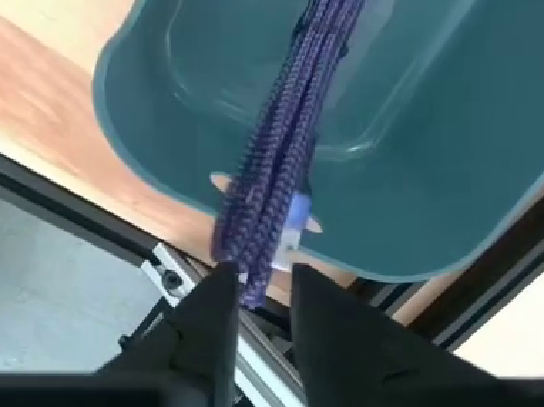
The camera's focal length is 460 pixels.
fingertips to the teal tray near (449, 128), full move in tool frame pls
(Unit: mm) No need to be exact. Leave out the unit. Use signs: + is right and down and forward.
(87, -15, 101)

